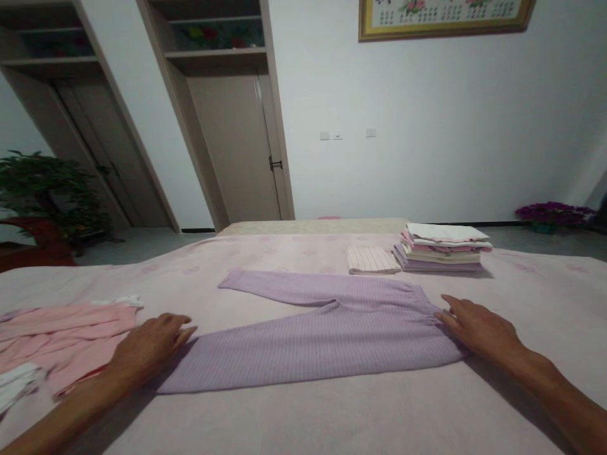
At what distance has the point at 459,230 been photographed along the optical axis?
53.0 cm

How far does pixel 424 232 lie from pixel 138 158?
266.4 cm

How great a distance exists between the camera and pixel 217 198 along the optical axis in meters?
2.256

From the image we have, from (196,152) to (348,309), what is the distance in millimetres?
2138

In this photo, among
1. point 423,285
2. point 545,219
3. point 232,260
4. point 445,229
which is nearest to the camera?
point 423,285

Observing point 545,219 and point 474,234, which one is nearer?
point 474,234

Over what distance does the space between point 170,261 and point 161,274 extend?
99 millimetres

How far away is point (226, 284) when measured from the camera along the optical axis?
0.594m

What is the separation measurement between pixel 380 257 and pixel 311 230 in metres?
0.414

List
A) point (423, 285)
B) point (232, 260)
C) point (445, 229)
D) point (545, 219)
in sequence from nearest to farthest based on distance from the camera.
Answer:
1. point (423, 285)
2. point (445, 229)
3. point (232, 260)
4. point (545, 219)

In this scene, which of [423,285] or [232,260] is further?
[232,260]

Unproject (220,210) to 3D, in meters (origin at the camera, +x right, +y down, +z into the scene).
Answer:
(-0.918, -0.260, 2.293)

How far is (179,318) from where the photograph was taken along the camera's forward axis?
1.326 ft

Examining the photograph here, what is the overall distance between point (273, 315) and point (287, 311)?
0.108 ft

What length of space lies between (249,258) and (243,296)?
0.728ft

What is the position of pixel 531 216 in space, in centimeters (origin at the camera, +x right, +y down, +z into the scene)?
(225.7, -13.8, 175.3)

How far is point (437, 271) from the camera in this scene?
56.0cm

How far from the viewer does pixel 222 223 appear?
2.399 m

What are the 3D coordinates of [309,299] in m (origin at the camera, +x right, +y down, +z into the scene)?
(0.016, 0.230, 0.481)

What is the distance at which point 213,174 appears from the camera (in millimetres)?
2125

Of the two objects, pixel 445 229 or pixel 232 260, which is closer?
pixel 445 229

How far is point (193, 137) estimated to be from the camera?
1.837m

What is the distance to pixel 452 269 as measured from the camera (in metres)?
0.546
